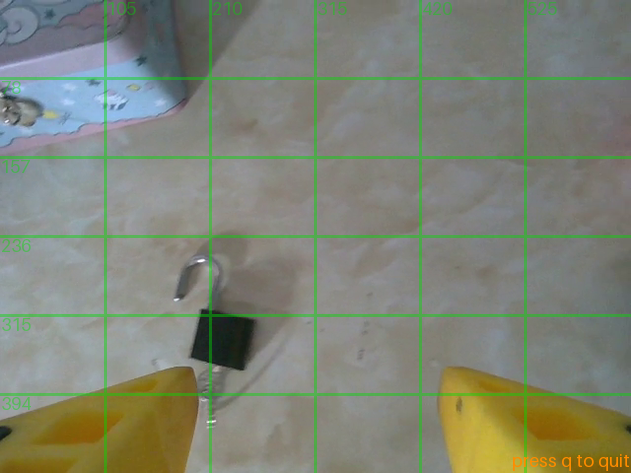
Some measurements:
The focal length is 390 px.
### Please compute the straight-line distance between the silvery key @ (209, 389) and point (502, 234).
Approx. 18.9 cm

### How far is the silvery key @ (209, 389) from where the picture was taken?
Approx. 21.9 cm

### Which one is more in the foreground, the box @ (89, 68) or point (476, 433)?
Point (476, 433)

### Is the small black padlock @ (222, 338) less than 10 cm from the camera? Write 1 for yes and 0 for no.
0

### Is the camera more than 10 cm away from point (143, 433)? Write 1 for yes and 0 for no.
0

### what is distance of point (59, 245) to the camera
Approx. 24.2 cm

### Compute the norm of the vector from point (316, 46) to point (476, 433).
Approx. 24.3 cm

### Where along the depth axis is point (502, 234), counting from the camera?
Approx. 22.2 cm

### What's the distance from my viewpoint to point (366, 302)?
Approx. 22.1 cm

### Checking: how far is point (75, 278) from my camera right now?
Approx. 23.7 cm

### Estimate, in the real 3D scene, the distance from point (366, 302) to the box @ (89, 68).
Approx. 18.9 cm

